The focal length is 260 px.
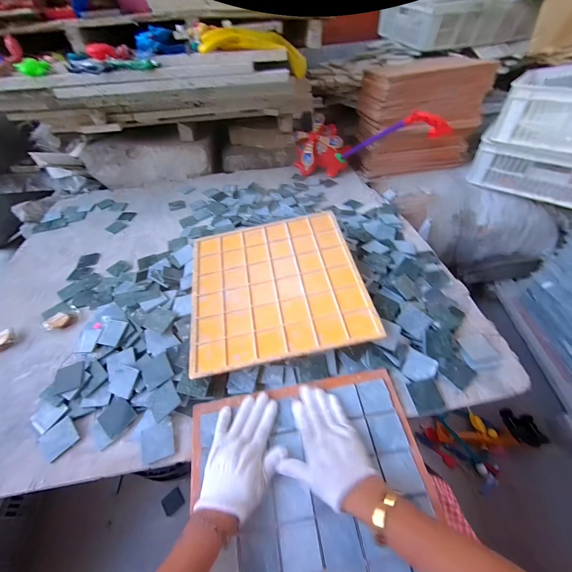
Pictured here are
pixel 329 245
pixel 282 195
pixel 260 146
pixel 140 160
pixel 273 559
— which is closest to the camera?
pixel 273 559

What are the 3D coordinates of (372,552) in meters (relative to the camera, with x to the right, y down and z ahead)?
(0.109, 0.335, 0.330)

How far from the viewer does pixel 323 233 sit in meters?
0.58

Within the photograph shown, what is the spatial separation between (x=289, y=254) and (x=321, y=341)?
0.684ft

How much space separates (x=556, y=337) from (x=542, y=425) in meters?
0.28

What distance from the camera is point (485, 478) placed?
2.405 ft

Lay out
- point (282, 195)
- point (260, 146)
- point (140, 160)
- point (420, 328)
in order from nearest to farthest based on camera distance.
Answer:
1. point (420, 328)
2. point (282, 195)
3. point (140, 160)
4. point (260, 146)

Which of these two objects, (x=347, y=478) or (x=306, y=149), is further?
(x=306, y=149)

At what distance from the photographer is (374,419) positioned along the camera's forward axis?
1.355ft

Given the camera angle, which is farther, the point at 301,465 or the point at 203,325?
the point at 203,325

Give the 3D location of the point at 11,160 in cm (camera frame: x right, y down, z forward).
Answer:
(-127.8, -58.2, 122.5)

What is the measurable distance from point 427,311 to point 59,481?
68.2cm

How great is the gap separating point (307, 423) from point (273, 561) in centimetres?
16.3

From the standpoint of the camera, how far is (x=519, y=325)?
98.2 cm

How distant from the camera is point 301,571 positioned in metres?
0.33

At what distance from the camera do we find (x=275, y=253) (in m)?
0.58

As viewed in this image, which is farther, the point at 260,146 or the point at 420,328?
the point at 260,146

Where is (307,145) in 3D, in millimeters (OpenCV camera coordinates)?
(76, -507, 946)

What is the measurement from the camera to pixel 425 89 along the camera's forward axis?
2.903 feet

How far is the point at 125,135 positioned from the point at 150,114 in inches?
4.91

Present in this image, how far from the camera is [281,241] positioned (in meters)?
0.59

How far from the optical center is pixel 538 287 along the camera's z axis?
90.1 cm

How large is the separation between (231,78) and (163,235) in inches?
18.57
